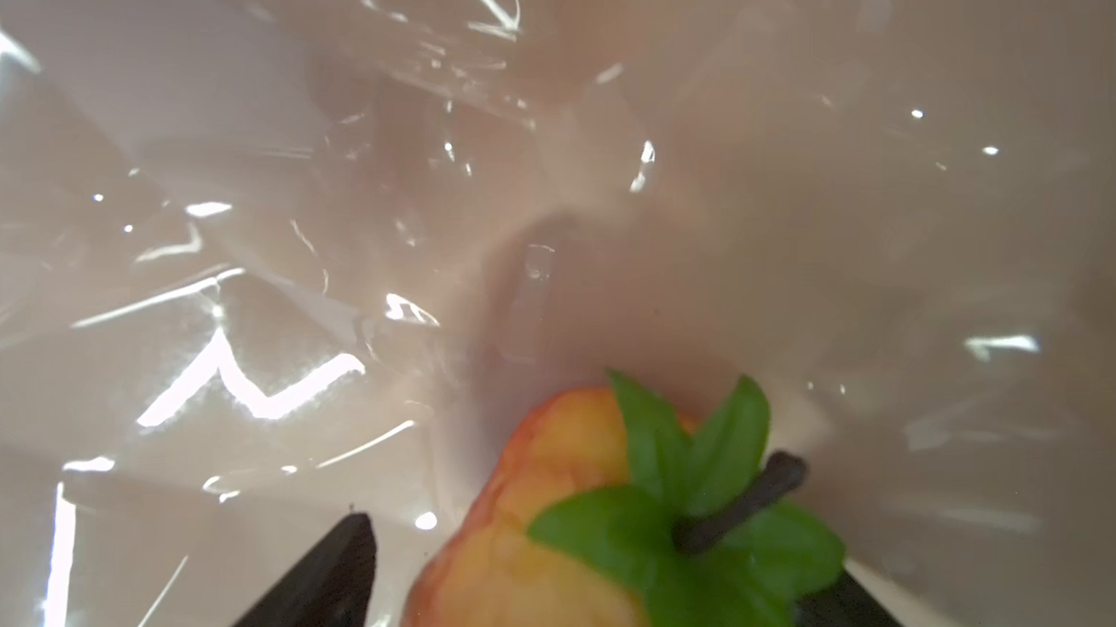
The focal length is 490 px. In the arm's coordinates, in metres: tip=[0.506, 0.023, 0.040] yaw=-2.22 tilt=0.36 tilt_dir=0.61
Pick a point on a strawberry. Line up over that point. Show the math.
Strawberry: at (541, 597)
Spot straight below the gripper: (559, 542)
Error right in the image ≈ 0.003 m
Error up in the image ≈ 0.009 m (measured in the arm's xy plane; from this camera angle, the point appears below the landing spot)
Image right, in the arm's axes = (cos(yaw), sin(yaw)) = (cos(-2.22), sin(-2.22)) = (-0.605, -0.797)
Image up, in the arm's axes = (-sin(yaw), cos(yaw)) = (0.797, -0.605)
Move = error right × image right + error up × image up = 0.003 × (-0.605, -0.797) + 0.009 × (0.797, -0.605) = (0.005, -0.008) m
Goal = tip + move = (0.506, 0.023) + (0.005, -0.008) = (0.511, 0.015) m
Length of the move = √(0.005² + (-0.008)²) = 0.009 m
Already lined up (within 0.02 m)? 0.009 < 0.02, so yes
